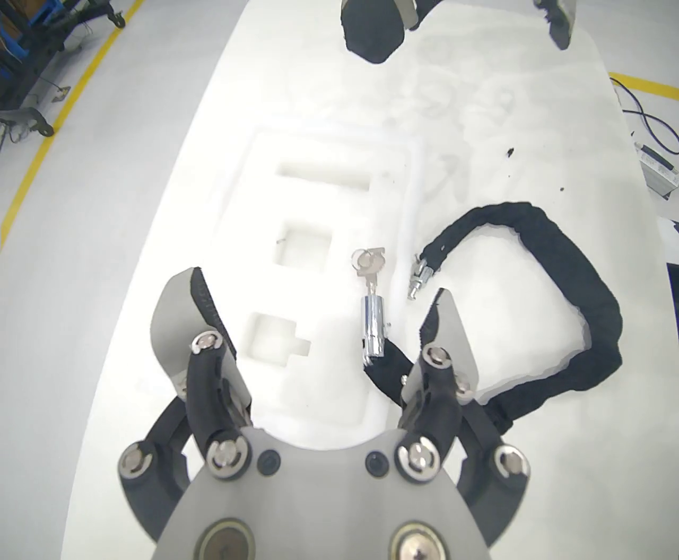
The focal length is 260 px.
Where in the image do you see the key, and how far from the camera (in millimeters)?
(369, 263), 231 millimeters

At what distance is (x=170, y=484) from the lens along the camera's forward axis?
0.219 feet

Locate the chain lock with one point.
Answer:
[573, 276]

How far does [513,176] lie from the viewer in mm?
290

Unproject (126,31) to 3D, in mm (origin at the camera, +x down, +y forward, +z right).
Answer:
(-1708, 1508, -1339)

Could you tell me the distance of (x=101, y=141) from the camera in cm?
122.1

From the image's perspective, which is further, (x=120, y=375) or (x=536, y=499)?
(x=120, y=375)

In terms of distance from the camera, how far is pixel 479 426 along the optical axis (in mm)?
78

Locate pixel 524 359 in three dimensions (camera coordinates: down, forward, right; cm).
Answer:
(7.1, 23.3, 19.0)

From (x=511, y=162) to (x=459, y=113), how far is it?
0.094 meters

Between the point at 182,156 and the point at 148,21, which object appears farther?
the point at 148,21

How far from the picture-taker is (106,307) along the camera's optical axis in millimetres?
957

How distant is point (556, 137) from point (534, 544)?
0.444m

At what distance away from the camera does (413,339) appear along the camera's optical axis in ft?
0.798

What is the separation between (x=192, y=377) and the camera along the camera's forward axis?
79 millimetres

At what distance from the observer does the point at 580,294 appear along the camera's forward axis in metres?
0.232

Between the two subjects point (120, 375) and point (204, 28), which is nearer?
point (120, 375)

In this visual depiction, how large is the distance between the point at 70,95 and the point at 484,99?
224.5 centimetres

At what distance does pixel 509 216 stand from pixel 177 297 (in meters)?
0.311
